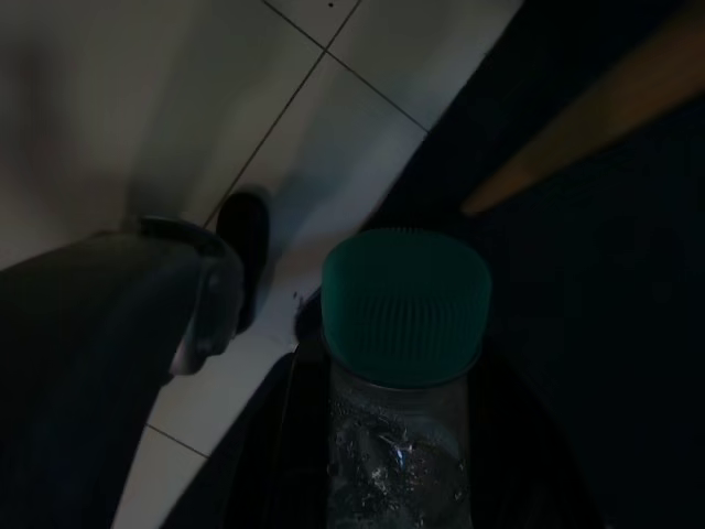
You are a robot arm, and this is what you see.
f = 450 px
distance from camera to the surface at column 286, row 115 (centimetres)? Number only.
57.2

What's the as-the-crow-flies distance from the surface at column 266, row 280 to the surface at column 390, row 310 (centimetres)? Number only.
53.6

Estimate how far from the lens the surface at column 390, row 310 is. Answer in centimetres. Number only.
7.6

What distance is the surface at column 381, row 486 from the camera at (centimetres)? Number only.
8.2

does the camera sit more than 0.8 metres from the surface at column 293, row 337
Nope.

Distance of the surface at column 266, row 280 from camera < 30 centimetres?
Nope.

